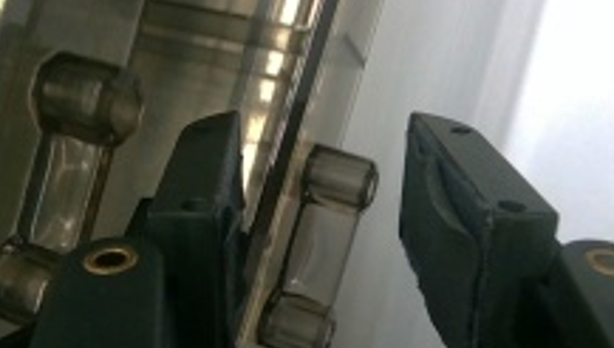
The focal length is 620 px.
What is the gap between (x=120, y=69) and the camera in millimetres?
78

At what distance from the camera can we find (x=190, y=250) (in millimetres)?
78

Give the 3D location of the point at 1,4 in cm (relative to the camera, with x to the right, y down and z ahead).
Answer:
(-3.5, -1.9, 6.8)

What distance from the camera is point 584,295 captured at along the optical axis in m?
0.07

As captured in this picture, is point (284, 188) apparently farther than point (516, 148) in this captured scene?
No

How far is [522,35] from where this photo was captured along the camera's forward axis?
0.15 meters

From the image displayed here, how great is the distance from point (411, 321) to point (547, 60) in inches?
2.76

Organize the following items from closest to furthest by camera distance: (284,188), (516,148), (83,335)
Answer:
1. (83,335)
2. (284,188)
3. (516,148)

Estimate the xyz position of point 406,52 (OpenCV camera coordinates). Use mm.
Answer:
(25, -31, 158)

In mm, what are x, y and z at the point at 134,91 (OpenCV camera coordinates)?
(-23, -11, 79)

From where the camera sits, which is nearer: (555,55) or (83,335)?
(83,335)

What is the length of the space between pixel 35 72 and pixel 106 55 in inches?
0.54

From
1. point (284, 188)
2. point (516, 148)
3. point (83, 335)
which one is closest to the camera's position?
point (83, 335)

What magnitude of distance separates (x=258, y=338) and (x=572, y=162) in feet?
0.29

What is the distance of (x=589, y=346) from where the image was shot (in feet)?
0.21

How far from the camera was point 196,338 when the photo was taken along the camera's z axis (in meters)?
0.08

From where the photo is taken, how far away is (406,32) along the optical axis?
0.16 metres

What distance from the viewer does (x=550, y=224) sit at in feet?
0.25

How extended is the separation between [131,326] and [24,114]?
0.104 ft

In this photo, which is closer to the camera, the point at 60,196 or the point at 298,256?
the point at 60,196

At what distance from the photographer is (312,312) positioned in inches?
3.68

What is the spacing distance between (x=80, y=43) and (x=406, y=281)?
0.10m
